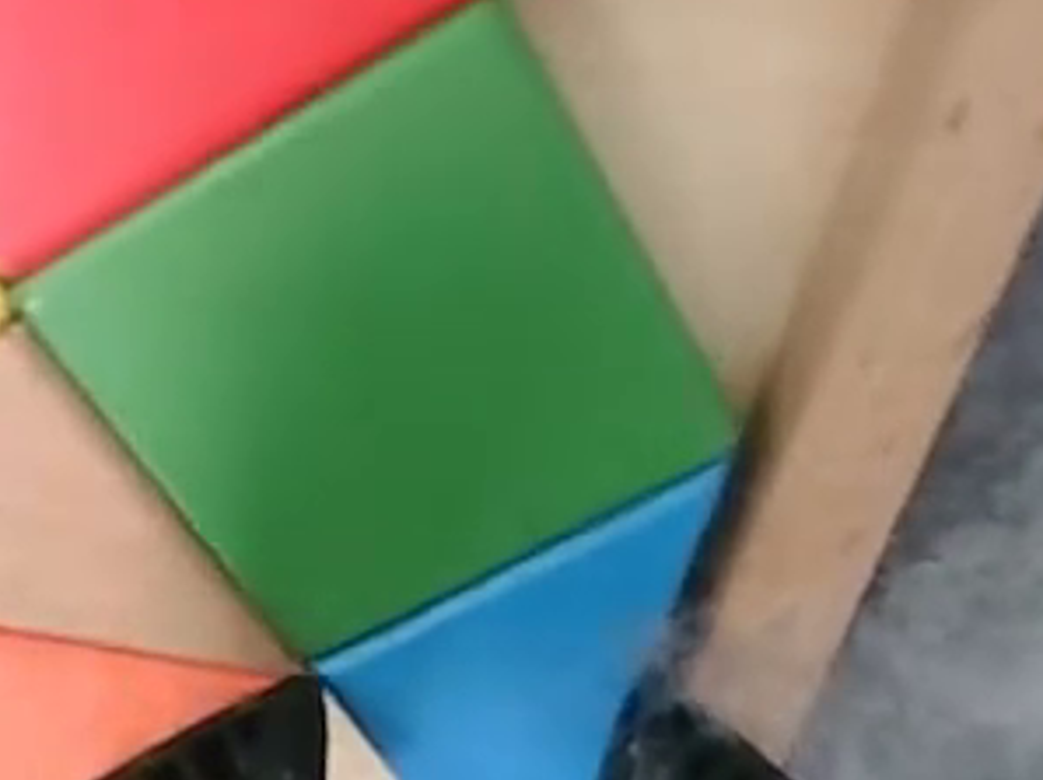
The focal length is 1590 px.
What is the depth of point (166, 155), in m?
0.106
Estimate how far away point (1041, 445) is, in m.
0.109
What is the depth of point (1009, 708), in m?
0.121
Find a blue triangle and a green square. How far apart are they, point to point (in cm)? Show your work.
Blue triangle: pixel (488, 697), depth ~ 12.9 cm
Green square: pixel (393, 355), depth ~ 11.4 cm
Offset in the image plane ~ 2.8 cm
Depth offset = 12.9 - 11.4 = 1.5 cm
Total distance = sqrt(offset in the image plane**2 + depth offset**2) = sqrt(2.8**2 + 1.5**2) = 3.2 cm
